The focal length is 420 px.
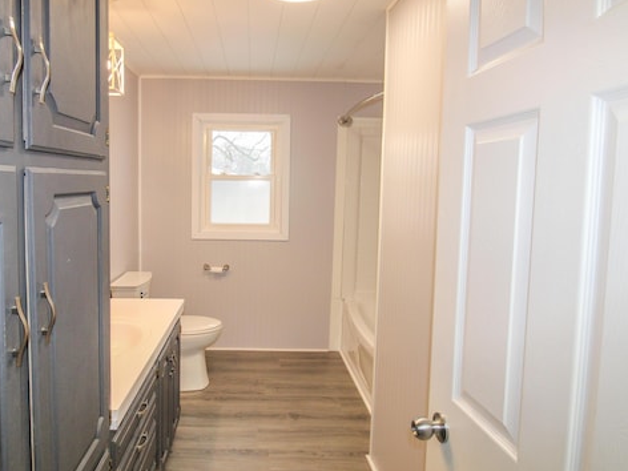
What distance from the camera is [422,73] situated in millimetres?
1705

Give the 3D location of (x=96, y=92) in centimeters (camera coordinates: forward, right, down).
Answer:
(103, -56, -37)

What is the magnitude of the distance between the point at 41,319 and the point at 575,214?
0.91m

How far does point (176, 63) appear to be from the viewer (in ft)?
10.1

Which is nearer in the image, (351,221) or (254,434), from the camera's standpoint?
(254,434)

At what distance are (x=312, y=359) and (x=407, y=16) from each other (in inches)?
111

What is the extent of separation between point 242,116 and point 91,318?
2857mm

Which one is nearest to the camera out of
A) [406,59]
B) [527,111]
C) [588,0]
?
[588,0]

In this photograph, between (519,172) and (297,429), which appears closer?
(519,172)

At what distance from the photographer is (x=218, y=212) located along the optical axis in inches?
148

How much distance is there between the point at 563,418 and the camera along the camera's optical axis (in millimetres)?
668

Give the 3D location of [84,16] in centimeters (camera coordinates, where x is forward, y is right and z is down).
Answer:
(92, -53, -51)

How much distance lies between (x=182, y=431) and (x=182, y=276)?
1.45m

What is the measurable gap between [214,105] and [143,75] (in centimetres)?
64

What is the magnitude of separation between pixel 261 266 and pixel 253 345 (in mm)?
731

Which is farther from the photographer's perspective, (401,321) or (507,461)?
(401,321)

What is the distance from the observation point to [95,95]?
40.0 inches

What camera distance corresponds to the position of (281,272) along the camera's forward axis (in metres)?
3.79

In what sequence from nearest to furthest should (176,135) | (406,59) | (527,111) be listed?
(527,111) → (406,59) → (176,135)

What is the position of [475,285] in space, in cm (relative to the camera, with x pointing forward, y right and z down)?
(90, 33, 10)

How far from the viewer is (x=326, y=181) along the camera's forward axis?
12.3ft

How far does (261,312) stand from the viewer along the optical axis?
381 centimetres

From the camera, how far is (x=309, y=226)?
377 cm
